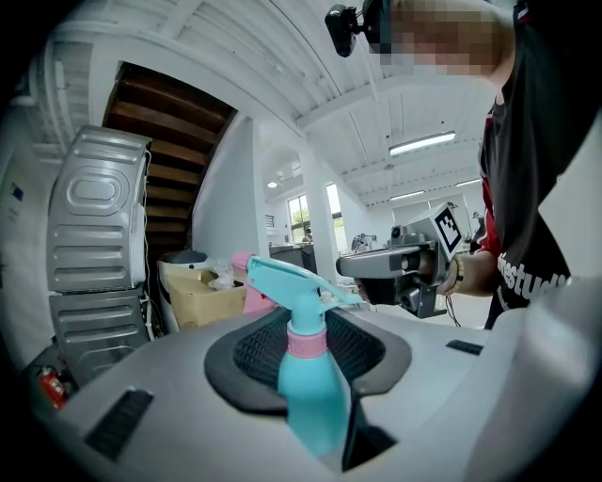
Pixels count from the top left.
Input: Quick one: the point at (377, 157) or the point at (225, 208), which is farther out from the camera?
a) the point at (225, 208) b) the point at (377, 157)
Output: b) the point at (377, 157)
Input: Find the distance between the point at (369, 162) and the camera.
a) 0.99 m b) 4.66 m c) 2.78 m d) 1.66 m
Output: c) 2.78 m
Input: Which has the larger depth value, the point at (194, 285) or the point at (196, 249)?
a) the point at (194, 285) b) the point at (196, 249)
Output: b) the point at (196, 249)
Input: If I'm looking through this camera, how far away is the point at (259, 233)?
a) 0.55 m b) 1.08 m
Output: b) 1.08 m
